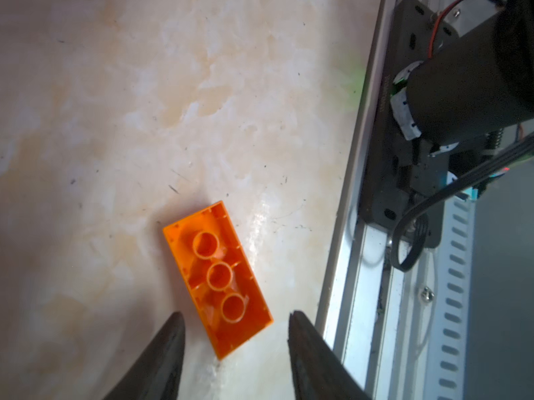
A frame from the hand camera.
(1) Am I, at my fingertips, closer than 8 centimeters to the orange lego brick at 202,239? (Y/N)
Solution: Y
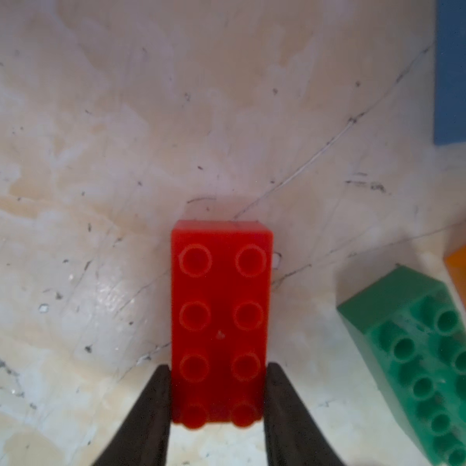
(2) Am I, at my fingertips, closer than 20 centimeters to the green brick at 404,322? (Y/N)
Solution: Y
